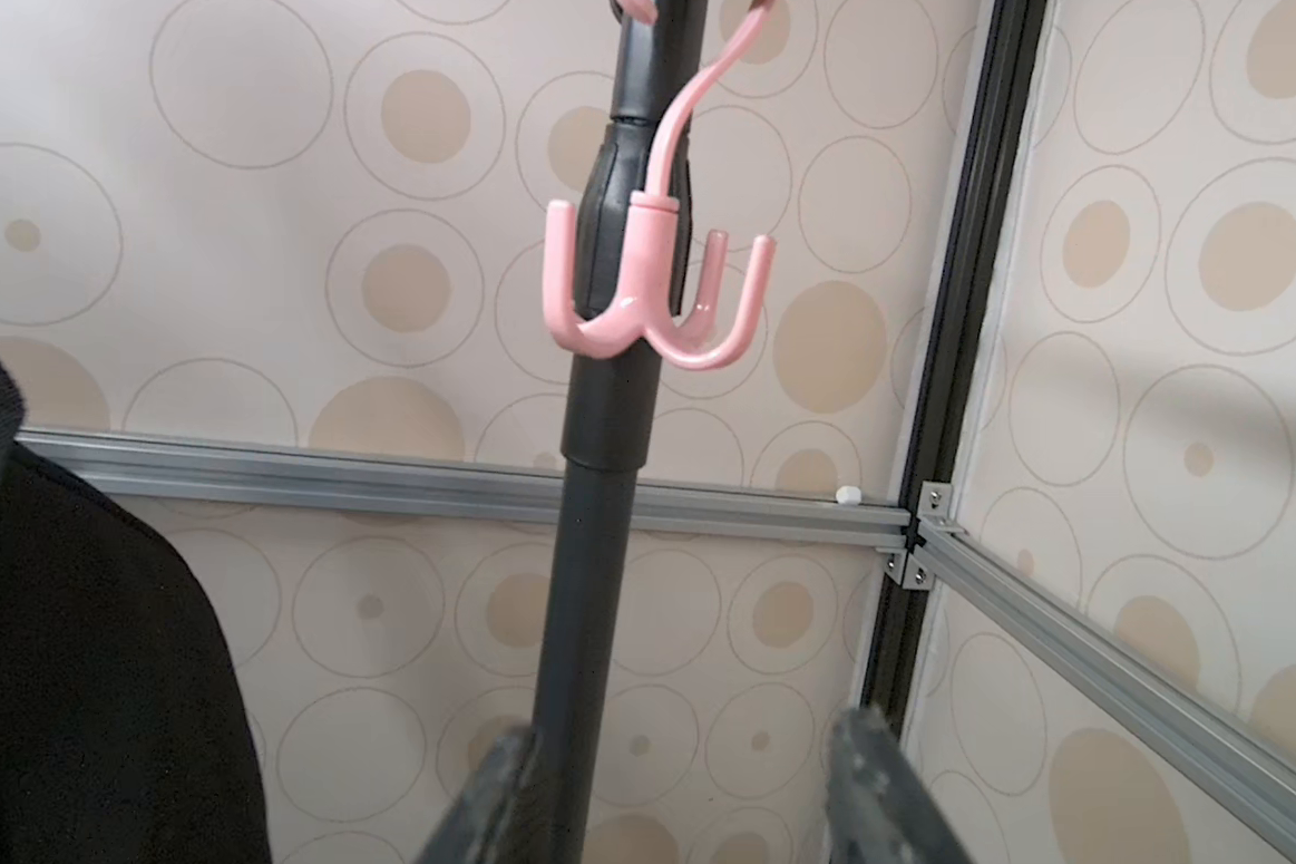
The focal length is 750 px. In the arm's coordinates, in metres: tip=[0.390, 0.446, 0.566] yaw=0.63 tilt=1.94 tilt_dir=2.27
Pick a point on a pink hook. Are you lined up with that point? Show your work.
Pink hook: at (635, 317)
Where the gripper would land if lowered straight down: (692, 755)
Error right in the image ≈ -0.022 m
Error up in the image ≈ 0.097 m
Image right, in the arm's axes = (cos(yaw), sin(yaw)) = (cos(0.63), sin(0.63)) = (0.808, 0.589)
Image up, in the arm's axes = (-sin(yaw), cos(yaw)) = (-0.589, 0.808)
Move = error right · image right + error up · image up = -0.022 · (0.808, 0.589) + 0.097 · (-0.589, 0.808) = (-0.075, 0.065) m
Goal = tip + move = (0.390, 0.446) + (-0.075, 0.065) = (0.315, 0.511) m
Distance to move = √((-0.075)² + 0.065²) = 0.099 m
Lined up (within 0.02 m)? 0.099 ≥ 0.02, so no
